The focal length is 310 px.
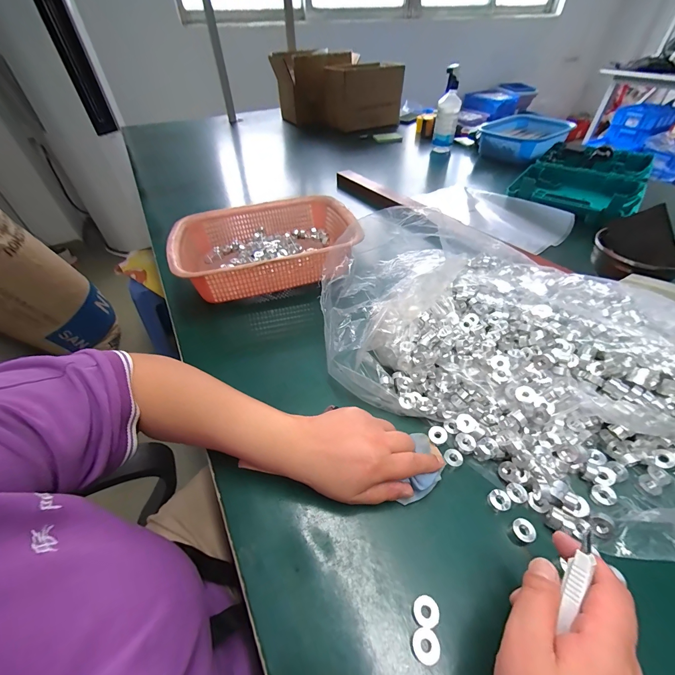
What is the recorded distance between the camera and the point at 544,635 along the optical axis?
176 millimetres

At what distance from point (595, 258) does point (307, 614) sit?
2.065 feet

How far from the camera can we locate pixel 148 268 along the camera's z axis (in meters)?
1.200

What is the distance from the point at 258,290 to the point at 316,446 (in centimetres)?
29.0

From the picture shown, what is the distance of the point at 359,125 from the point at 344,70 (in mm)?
230

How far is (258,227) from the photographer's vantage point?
0.604m

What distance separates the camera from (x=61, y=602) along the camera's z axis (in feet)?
0.605

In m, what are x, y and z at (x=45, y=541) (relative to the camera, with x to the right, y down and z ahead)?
(-0.184, 0.129, 0.199)

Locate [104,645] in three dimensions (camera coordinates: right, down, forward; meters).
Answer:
(-0.137, 0.181, 0.185)

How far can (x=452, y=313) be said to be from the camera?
1.424 ft

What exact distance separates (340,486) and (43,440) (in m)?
0.218

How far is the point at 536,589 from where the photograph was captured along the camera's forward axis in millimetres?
195

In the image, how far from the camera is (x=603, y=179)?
0.745 m

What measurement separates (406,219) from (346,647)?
410 mm

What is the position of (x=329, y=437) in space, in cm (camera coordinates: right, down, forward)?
(-0.7, 8.9, 27.6)

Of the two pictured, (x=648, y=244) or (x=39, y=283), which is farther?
(x=39, y=283)

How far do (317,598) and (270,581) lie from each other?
0.128 feet

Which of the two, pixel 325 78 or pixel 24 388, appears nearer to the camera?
pixel 24 388

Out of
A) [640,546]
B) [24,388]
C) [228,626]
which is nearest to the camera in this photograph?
[24,388]

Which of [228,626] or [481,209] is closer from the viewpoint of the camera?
[228,626]

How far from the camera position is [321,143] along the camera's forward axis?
1112mm

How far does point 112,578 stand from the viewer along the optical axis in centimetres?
21.1

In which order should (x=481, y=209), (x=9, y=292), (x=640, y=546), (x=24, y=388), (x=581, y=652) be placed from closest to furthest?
(x=581, y=652)
(x=24, y=388)
(x=640, y=546)
(x=481, y=209)
(x=9, y=292)
